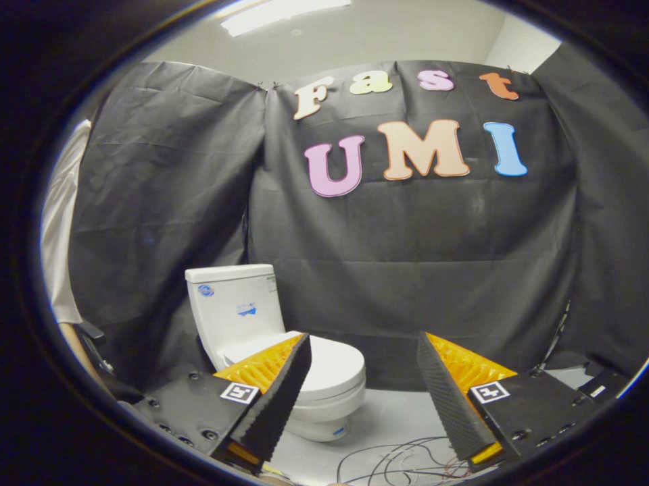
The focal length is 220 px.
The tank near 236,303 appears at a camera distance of 729 mm.
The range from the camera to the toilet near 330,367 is 503 mm.
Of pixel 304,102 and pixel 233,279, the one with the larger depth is pixel 304,102.
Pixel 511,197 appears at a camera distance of 604 mm.
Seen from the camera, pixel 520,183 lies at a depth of 578 mm.
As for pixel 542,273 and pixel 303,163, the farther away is pixel 303,163.
